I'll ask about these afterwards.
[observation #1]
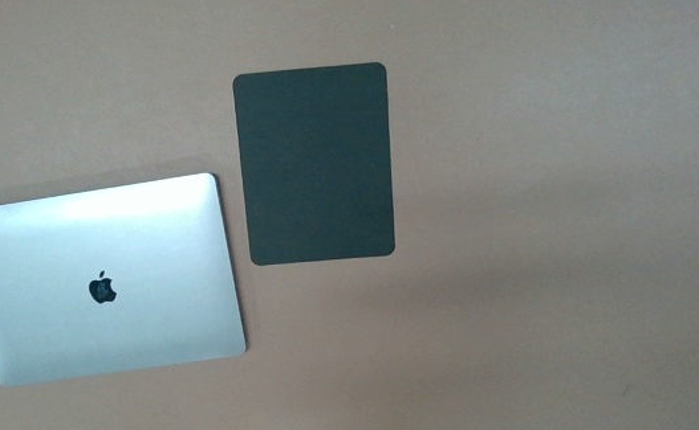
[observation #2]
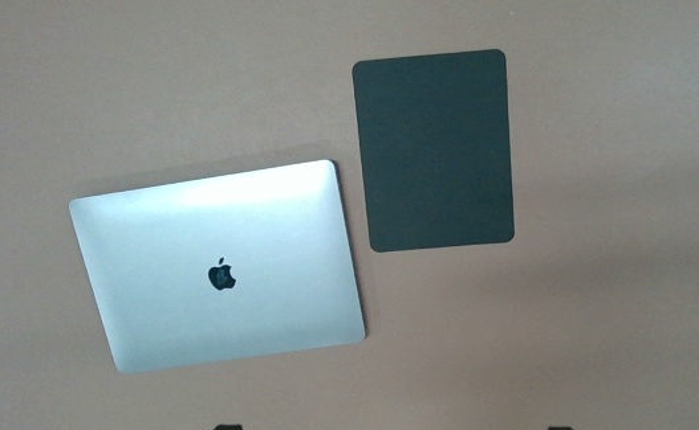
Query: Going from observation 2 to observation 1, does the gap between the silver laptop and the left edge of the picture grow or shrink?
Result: Shrink
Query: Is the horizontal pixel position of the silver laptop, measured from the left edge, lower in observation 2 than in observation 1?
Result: No
